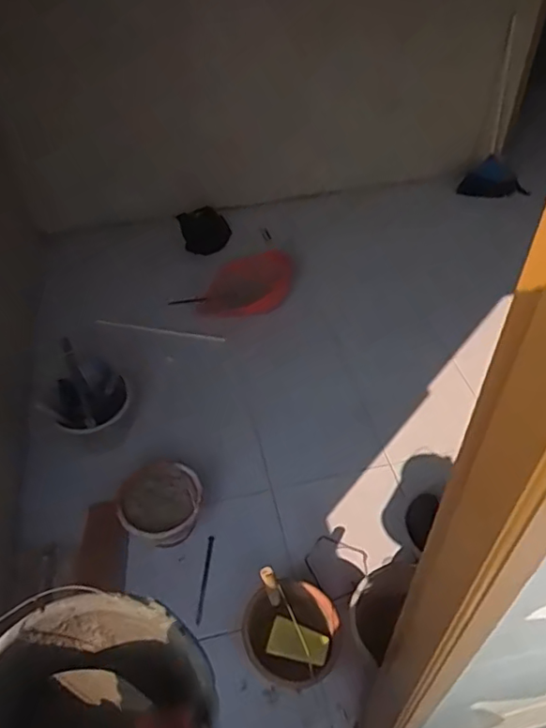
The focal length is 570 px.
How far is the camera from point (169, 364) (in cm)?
217.6

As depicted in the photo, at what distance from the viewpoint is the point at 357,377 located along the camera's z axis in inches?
88.76

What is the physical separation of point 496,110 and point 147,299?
5.519ft

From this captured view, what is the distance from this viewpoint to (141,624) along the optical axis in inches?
26.27

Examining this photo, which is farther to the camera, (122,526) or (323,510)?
(323,510)

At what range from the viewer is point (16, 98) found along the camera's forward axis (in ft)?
3.712

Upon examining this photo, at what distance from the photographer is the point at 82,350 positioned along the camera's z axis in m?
2.135

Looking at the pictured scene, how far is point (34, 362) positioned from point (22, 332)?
13.7cm

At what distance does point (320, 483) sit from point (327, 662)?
1.923 ft

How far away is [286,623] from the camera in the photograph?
4.523ft

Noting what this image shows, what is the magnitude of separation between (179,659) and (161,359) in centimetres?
160.9

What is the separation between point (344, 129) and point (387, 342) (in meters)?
0.840

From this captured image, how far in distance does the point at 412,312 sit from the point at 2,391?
5.252 feet

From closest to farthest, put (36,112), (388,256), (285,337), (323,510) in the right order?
1. (36,112)
2. (323,510)
3. (285,337)
4. (388,256)

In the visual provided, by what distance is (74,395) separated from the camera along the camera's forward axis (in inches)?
75.36

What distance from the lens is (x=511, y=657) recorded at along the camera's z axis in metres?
0.738

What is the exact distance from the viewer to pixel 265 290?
2.244 m

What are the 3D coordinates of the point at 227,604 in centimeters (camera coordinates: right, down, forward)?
(-12.0, 63.3, 151.3)

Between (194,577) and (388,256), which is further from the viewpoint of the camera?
(388,256)

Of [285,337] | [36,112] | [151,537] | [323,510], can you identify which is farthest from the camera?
[285,337]

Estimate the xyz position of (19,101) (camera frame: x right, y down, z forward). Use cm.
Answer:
(-50.5, -52.2, 114.4)

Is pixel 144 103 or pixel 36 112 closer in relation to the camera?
pixel 36 112

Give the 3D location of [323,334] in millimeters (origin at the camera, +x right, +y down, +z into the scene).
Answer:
(200, -118, 2293)
